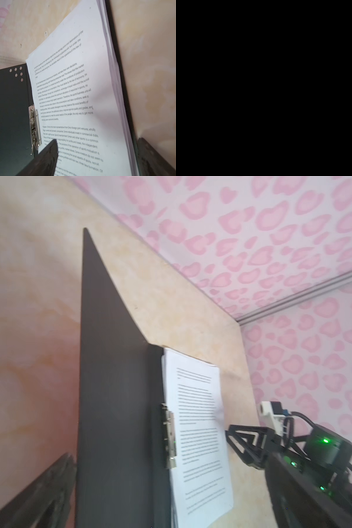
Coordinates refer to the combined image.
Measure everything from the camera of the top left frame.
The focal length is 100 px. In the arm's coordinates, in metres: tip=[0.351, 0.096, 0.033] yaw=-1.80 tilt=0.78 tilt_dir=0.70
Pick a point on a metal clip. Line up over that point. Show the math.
Metal clip: at (35, 126)
Going straight down, the gripper lands at: (108, 134)
Gap right in the image ≈ -0.183 m
Gap up in the image ≈ -0.033 m, ignoring height (the point only appears above the landing spot because of the viewpoint)
Image right, in the arm's axes = (cos(yaw), sin(yaw)) = (cos(-1.80), sin(-1.80)) = (-0.227, -0.974)
Image up, in the arm's axes = (-sin(yaw), cos(yaw)) = (0.974, -0.227)
Move = gap right × image right + gap up × image up = -0.183 × (-0.227, -0.974) + (-0.033) × (0.974, -0.227) = (0.009, 0.186) m
Target = tip + move = (0.351, 0.096) + (0.009, 0.186) = (0.360, 0.282) m
Length of the move = √(0.009² + 0.186²) = 0.186 m
Lined up to begin with (within 0.02 m)? 0.186 ≥ 0.02, so no
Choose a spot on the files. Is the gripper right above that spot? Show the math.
Files: at (78, 91)
Going straight down, the gripper lands at: (108, 134)
Gap right in the image ≈ -0.048 m
Gap up in the image ≈ 0.045 m
Image right, in the arm's axes = (cos(yaw), sin(yaw)) = (cos(-1.80), sin(-1.80)) = (-0.227, -0.974)
Image up, in the arm's axes = (-sin(yaw), cos(yaw)) = (0.974, -0.227)
Move = gap right × image right + gap up × image up = -0.048 × (-0.227, -0.974) + 0.045 × (0.974, -0.227) = (0.055, 0.037) m
Target = tip + move = (0.351, 0.096) + (0.055, 0.037) = (0.406, 0.133) m
Length of the move = √(0.055² + 0.037²) = 0.066 m
Lined up (within 0.02 m)? 0.066 ≥ 0.02, so no
